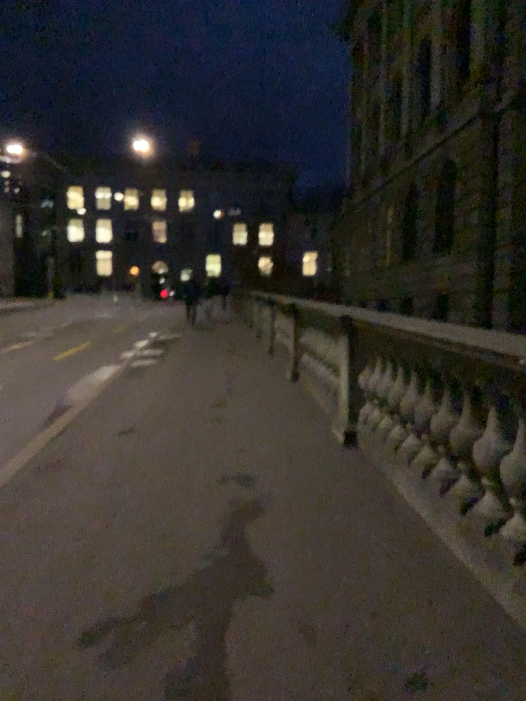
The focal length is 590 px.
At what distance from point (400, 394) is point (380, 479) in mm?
567

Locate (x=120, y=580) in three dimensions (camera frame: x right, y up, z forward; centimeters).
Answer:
(-63, -106, 263)

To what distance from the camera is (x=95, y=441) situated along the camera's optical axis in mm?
4922

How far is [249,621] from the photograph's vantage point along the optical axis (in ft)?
7.50

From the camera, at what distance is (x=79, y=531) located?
10.4ft

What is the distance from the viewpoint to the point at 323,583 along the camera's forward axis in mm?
2564

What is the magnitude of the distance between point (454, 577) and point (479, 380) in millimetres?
891

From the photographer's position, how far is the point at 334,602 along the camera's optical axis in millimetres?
2406

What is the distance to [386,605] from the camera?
237 centimetres

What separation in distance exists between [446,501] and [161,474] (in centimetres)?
194

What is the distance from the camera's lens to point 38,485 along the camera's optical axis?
3.94 meters

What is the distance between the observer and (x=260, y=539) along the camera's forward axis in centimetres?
302

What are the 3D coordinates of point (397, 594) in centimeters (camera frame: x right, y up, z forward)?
(56, -104, 244)

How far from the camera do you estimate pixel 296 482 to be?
12.6ft

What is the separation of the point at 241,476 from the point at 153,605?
1.59m

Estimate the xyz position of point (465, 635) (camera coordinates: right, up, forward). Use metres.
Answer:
(0.74, -1.06, 2.14)

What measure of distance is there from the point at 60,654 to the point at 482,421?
198 centimetres
